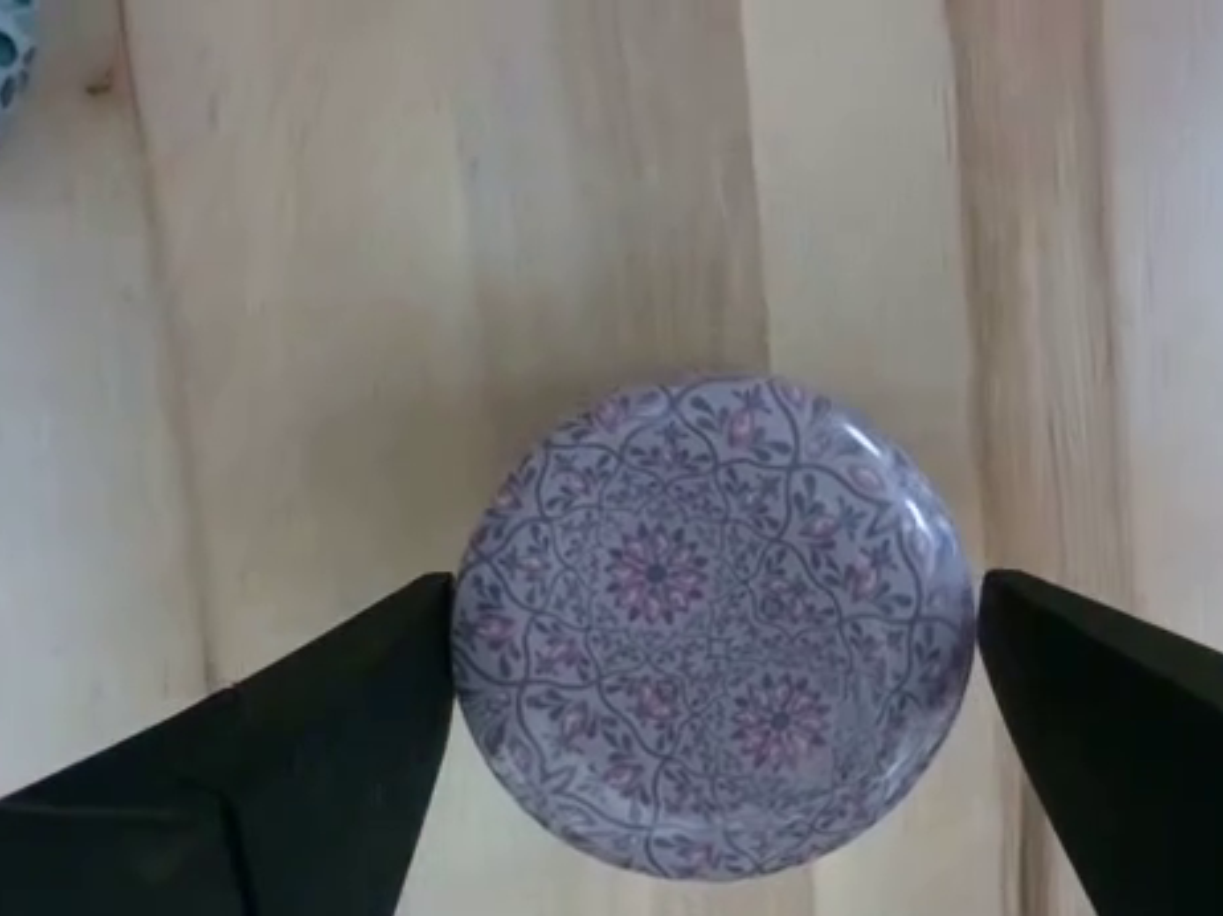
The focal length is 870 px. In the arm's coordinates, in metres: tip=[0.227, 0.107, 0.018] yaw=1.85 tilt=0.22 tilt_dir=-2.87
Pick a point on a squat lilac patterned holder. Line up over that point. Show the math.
Squat lilac patterned holder: pixel (713, 623)
Where the gripper would land: (745, 622)
Offset right in the image ≈ -0.004 m
Offset up in the image ≈ 0.003 m
Image right, in the arm's axes = (cos(yaw), sin(yaw)) = (cos(1.85), sin(1.85)) = (-0.276, 0.961)
Image up, in the arm's axes = (-sin(yaw), cos(yaw)) = (-0.961, -0.276)
Move = offset right * image right + offset up * image up = -0.004 * (-0.276, 0.961) + 0.003 * (-0.961, -0.276) = (-0.002, -0.005) m
Goal = tip + move = (0.227, 0.107) + (-0.002, -0.005) = (0.225, 0.102) m
Distance to move = sqrt((-0.002)^2 + (-0.005)^2) = 0.005 m
Lined up already (within 0.02 m)? 0.005 < 0.02, so yes
